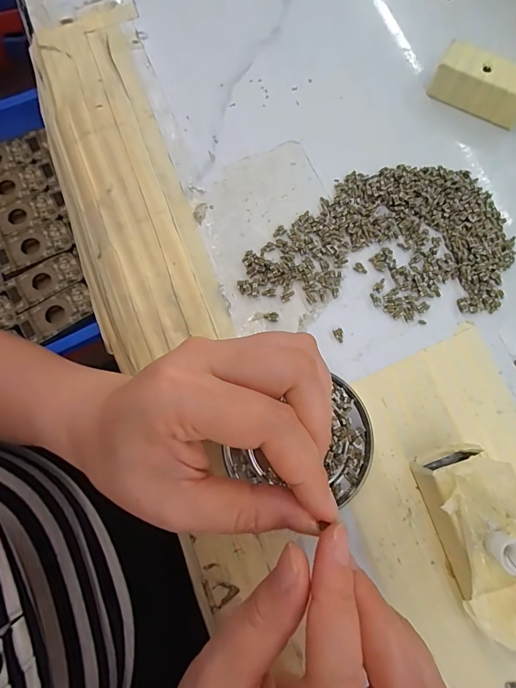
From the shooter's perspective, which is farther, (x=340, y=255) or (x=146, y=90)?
(x=146, y=90)

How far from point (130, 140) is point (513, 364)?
280 mm

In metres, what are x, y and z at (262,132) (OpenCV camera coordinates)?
(0.004, -0.145, 0.266)

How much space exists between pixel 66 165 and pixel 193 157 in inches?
3.33

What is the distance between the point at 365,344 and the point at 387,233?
7.3 centimetres

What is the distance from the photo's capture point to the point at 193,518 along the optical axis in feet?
0.506

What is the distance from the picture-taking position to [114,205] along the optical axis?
9.92 inches

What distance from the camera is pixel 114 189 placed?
253 mm

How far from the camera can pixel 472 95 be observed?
9.64 inches

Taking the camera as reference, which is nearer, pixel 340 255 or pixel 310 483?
pixel 310 483

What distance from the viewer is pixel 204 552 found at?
21.4 centimetres

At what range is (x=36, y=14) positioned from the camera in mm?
297

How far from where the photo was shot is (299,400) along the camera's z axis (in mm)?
146

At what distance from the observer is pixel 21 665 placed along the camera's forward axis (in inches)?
8.25

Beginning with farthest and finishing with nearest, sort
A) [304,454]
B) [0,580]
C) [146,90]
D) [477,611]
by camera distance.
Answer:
[146,90], [0,580], [477,611], [304,454]

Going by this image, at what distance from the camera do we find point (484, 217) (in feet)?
0.784

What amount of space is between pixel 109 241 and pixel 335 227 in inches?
5.51

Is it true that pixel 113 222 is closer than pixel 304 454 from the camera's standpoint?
No

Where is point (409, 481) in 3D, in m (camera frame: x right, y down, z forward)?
(0.084, 0.076, 0.214)

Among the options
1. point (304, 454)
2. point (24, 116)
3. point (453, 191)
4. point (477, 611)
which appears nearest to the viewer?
point (304, 454)

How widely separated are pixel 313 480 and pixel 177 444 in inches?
2.06

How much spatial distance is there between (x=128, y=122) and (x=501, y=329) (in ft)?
0.906

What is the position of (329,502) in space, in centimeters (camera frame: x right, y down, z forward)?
(2.7, 5.8, 14.3)
